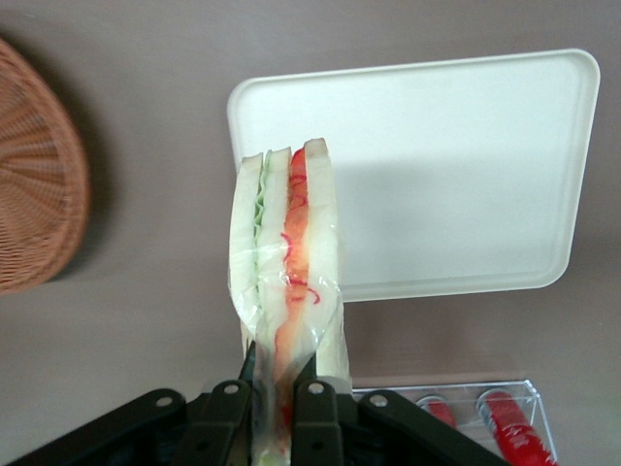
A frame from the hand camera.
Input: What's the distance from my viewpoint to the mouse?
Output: I can't spot any mouse.
Input: Check whether the camera can see a wrapped sandwich. True or false?
Output: True
